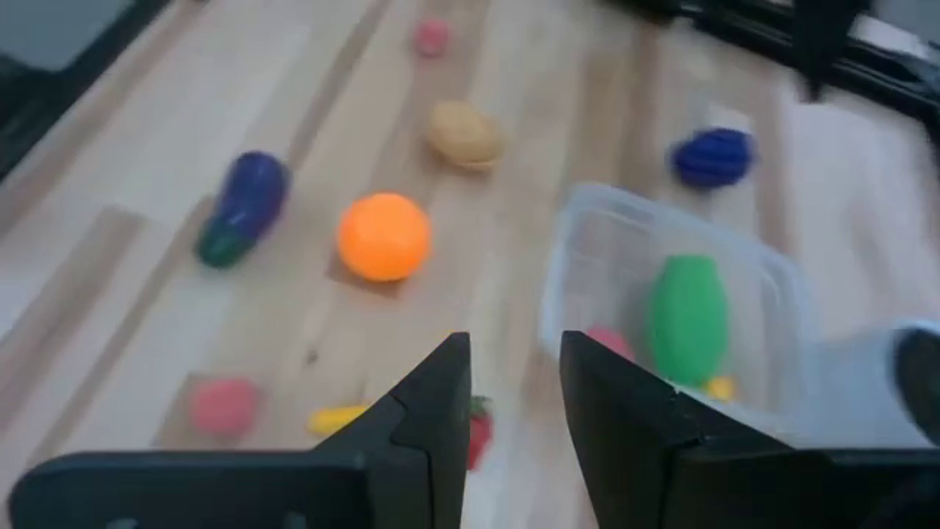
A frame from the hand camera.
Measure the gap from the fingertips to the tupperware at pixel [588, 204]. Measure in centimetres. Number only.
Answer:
21.7
